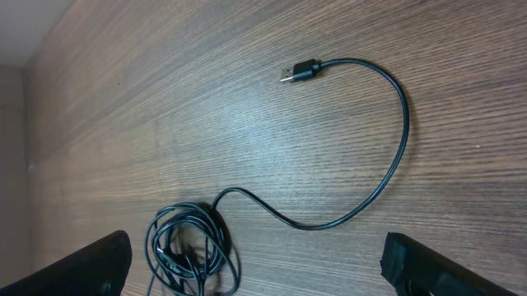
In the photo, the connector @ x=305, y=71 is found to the right of the gripper.
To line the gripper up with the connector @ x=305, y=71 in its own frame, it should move 1.3 in right and 1.5 in up.
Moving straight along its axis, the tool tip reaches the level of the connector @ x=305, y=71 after 5.6 in.
